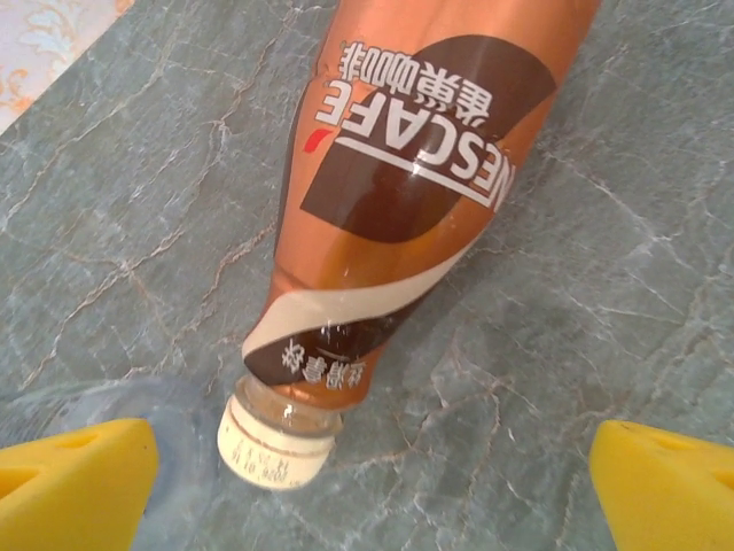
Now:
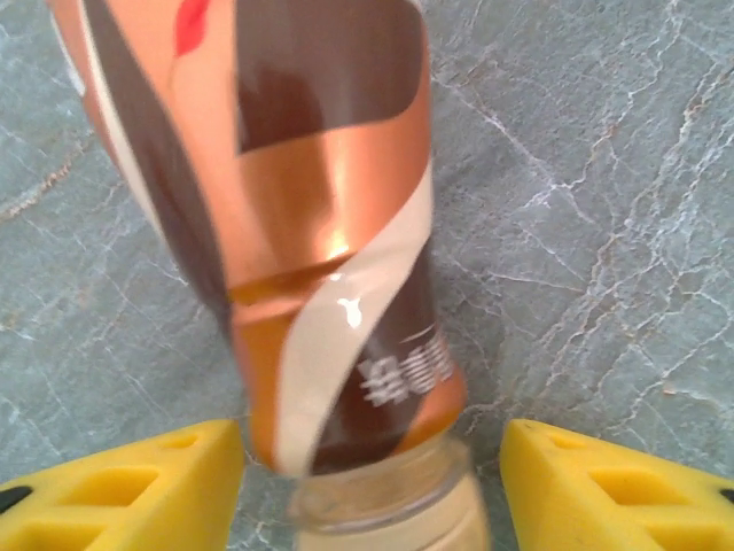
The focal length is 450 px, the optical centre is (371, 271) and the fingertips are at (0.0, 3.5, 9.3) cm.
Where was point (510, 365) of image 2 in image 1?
[620, 381]
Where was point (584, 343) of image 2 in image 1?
[684, 366]
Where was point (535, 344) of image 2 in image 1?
[640, 365]
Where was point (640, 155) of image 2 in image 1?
[731, 212]
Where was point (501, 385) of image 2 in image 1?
[612, 396]
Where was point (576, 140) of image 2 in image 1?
[673, 201]
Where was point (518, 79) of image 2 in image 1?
[622, 154]
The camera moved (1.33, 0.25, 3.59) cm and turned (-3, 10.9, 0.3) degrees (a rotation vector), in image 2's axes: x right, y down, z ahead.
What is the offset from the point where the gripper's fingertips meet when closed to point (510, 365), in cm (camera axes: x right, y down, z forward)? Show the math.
Same point in image 1: (620, 381)
Lens distortion: small
With the camera's turn undone = (620, 381) rotated by (3, -10.9, -0.3) degrees = (516, 348)
Shift in y = 348 - 365 = -17 px
Pixels from centre = 348 - 271 = 77 px
Depth = (focal length × move down - pixels from centre × move ahead) / shift = (450 × 0.25 - 77 × 3.59) / (-17) = (112.5 - 276.43) / (-17) = -163.93 / (-17) = 9.6 cm
Right of the camera = (x - centre x) × depth / focal length = (510 - 371) × 9.6 / 450 = 3.0 cm
Down from the camera = (y - centre y) × depth / focal length = (365 - 271) × 9.6 / 450 = 2.0 cm
Offset = (right, down, depth) - fingertips = (3.0, 2.0, 9.6) - (0.0, 3.5, 9.3) = (3.0, -1.5, 0.3) cm
Would closing now pinch that exact spot? maybe
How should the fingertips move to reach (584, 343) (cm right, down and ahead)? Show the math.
Same point in image 1: (684, 366)
Lens distortion: small, but there's too little parallax to triangulate reliably
Depth by eye ≈ 9.4 cm
Right of the camera = (x - centre x) × depth / focal length = (584 - 371) × 9.4 / 450 = 4.4 cm
Down from the camera = (y - centre y) × depth / focal length = (343 - 271) × 9.4 / 450 = 1.5 cm
Offset = (right, down, depth) - fingertips = (4.4, 1.5, 9.4) - (0.0, 3.5, 9.3) = (4.4, -2.0, 0.1) cm
Would closing now pinch that exact spot? maybe
